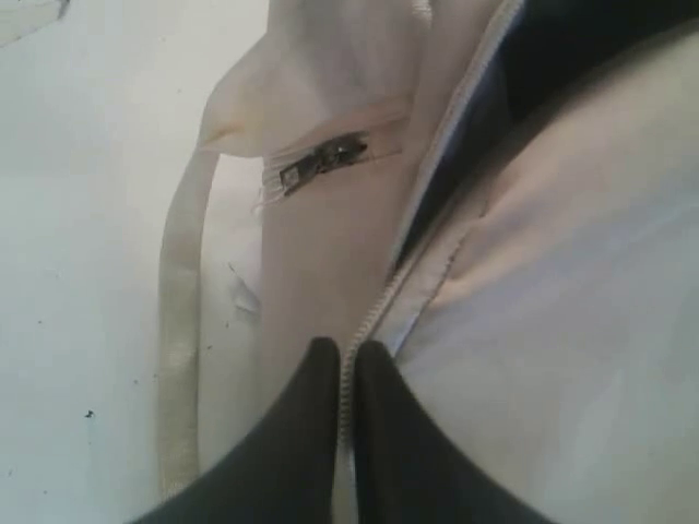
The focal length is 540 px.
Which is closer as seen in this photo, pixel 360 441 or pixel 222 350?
pixel 360 441

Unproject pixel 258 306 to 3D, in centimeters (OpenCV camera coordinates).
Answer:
(-4.5, 3.4, 27.2)

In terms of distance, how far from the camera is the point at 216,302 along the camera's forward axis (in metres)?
0.27

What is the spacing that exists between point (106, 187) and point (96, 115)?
0.04 metres

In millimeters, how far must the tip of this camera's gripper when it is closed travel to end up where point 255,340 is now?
155

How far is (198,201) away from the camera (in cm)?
27.7

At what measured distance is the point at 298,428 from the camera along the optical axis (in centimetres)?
8.1

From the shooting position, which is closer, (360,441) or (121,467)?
(360,441)

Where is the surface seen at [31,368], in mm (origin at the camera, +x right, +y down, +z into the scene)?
(-151, 62, 259)

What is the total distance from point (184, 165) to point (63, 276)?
0.263ft

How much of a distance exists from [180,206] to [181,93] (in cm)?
6.4

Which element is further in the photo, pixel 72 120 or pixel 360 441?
pixel 72 120

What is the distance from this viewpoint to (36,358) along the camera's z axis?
0.854ft

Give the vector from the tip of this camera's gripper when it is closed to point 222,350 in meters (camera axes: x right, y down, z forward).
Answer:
(-0.062, 0.024, 0.148)

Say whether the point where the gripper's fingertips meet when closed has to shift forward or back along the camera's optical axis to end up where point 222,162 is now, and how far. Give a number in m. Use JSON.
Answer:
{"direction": "forward", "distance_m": 0.160}

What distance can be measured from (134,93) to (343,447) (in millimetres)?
241

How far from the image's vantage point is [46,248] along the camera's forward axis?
10.58 inches

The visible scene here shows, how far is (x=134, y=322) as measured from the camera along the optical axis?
268 mm

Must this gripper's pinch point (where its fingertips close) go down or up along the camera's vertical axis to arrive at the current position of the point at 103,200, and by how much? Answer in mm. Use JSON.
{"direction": "up", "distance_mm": 52}

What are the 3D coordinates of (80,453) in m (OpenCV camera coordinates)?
(-0.126, 0.101, 0.256)

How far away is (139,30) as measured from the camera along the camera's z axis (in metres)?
0.29

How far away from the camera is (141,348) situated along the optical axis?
0.27 m

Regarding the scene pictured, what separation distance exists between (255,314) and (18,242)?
121 mm

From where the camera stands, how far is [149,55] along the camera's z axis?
292 mm

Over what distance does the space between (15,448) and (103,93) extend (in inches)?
7.04
